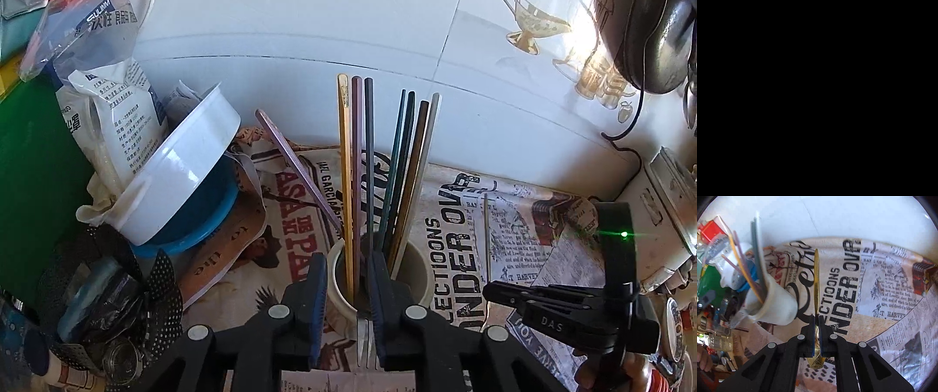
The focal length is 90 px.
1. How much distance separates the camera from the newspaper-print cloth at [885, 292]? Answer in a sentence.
The newspaper-print cloth at [885, 292] appears at a camera distance of 16 cm.
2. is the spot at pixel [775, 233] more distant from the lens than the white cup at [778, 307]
Yes
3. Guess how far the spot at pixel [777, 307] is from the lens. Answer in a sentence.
Looking through the camera, the spot at pixel [777, 307] is about 16 cm away.
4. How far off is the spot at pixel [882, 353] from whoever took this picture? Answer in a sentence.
In camera coordinates, the spot at pixel [882, 353] has a depth of 11 cm.
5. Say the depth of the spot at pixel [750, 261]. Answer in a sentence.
The distance between the camera and the spot at pixel [750, 261] comes out to 27 cm.
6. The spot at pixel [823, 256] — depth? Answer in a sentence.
Along the camera's viewing axis, the spot at pixel [823, 256] is 25 cm out.
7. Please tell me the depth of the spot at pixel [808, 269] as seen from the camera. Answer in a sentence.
The z-distance from the camera to the spot at pixel [808, 269] is 25 cm.
